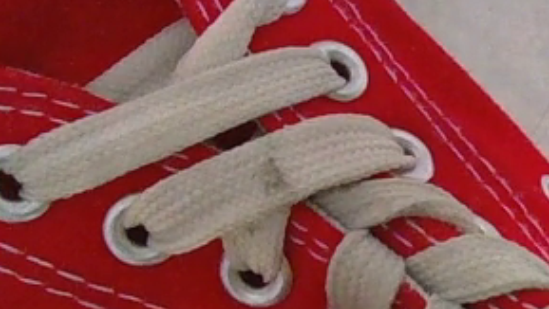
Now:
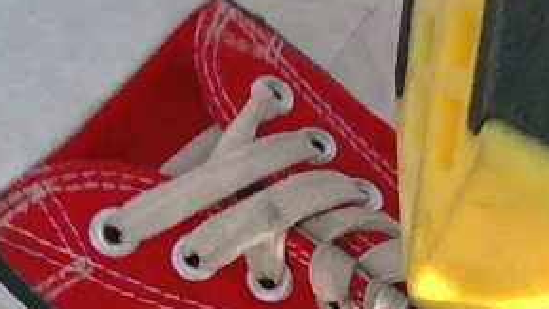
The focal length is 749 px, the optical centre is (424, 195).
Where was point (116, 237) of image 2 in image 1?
[14, 193]
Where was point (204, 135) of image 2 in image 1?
[164, 37]
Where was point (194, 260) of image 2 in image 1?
[140, 236]
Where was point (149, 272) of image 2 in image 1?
[65, 249]
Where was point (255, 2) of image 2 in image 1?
out of view
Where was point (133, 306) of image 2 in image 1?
[37, 299]
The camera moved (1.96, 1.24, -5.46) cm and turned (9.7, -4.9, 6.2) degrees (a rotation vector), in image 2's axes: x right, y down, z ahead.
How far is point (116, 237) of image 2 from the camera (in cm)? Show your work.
Match in image 1: (14, 193)
Lens distortion: small
Corrected for the turn = (14, 193) rotated by (-9.7, 4.9, -6.2) degrees = (96, 358)
Disparity in y = 358 − 237 = 121 px
Pixels from centre = 358 − 195 = 163 px
Depth = (focal length × move down − pixels from centre × move ahead) ÷ disparity = (749 × 1.24 − 163 × (-5.46)) ÷ 121 = (928.76 − (-889.98)) ÷ 121 = 1818.74 ÷ 121 = 15.0 cm
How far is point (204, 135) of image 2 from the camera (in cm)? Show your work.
Match in image 1: (164, 37)
Lens distortion: small
Corrected for the turn = (164, 37) rotated by (-9.7, 4.9, -6.2) degrees = (230, 192)
Disparity in y = 192 − 135 = 57 px
Pixels from centre = 192 − 195 = -3 px
Depth = (focal length × move down − pixels from centre × move ahead) ÷ disparity = (749 × 1.24 − (-3) × (-5.46)) ÷ 57 = (928.76 − 16.38) ÷ 57 = 912.38 ÷ 57 = 16.0 cm
